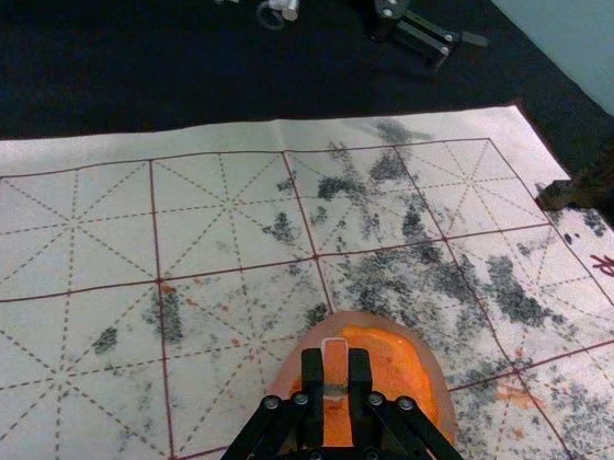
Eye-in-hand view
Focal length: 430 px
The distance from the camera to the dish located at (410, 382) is twenty-three centimetres.
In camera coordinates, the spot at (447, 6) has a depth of fifty-four centimetres.
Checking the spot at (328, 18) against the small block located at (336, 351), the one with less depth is the small block located at (336, 351).
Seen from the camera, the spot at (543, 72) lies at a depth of forty-seven centimetres.
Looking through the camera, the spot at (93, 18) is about forty-one centimetres away.
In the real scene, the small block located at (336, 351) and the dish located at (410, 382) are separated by nine centimetres, point to point.
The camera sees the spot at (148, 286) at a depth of twenty-six centimetres.
